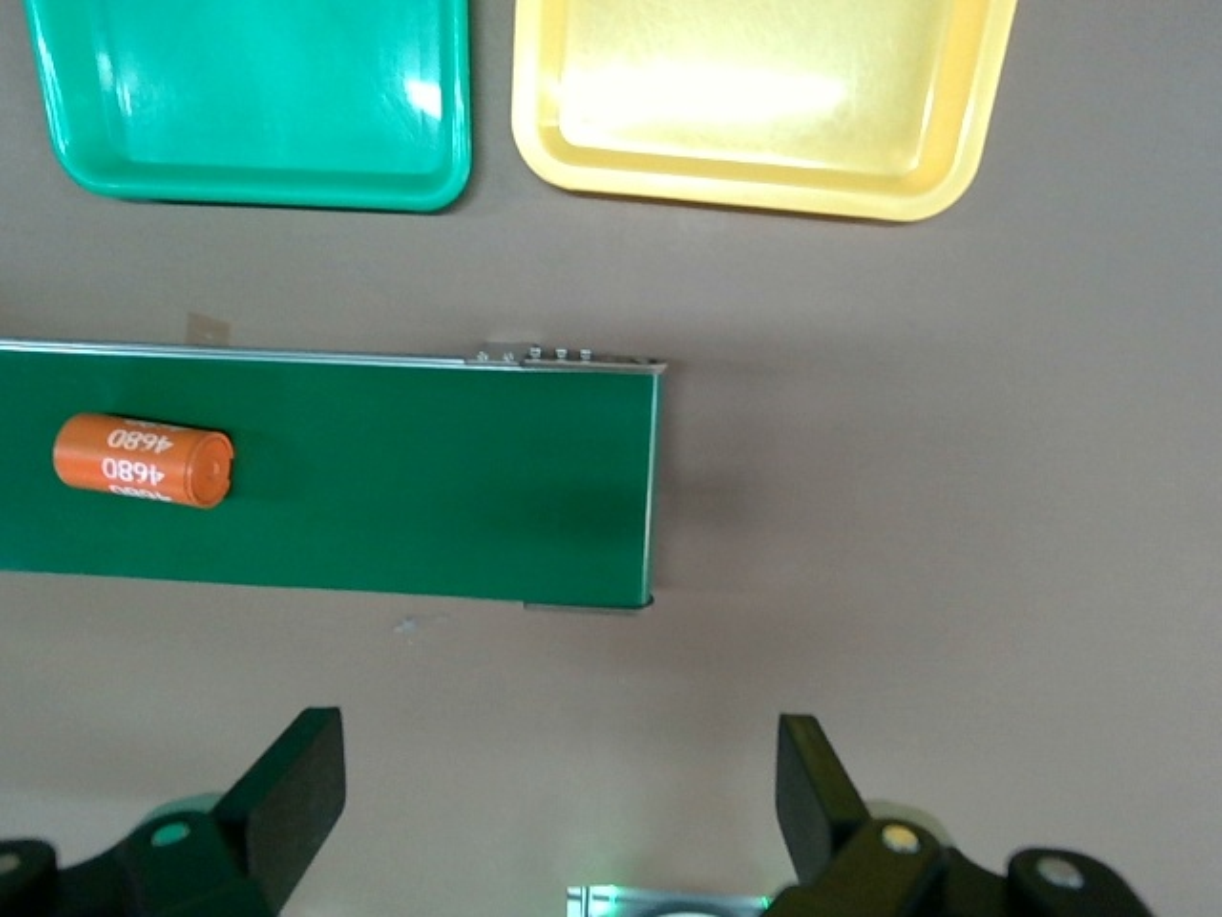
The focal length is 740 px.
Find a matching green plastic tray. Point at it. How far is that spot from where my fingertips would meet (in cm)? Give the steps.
Where the fingertips would meet: pixel (567, 730), depth ≈ 16.4 cm
Matching green plastic tray: pixel (291, 104), depth ≈ 44.5 cm
Forward = object depth - fingertip depth = 44.5 - 16.4 = 28.1 cm
Right of the fingertips ≈ -18.7 cm
Down from the fingertips ≈ -27.7 cm
Distance = √(forward² + right² + down²) = √(28.1² + (-18.7)² + (-27.7)²) = 43.7 cm
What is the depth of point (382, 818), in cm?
62.6
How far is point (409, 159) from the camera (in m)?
0.451
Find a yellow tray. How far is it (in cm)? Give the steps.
Location: (812, 106)
Edges: (514, 110), (990, 110)
Span in pixels = 990 - 514 = 476 px
True span ≈ 26.3 cm
Depth = focal length · true span / span in pixels = 740 · 26.3 / 476 = 40.9 cm
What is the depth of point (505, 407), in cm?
43.1
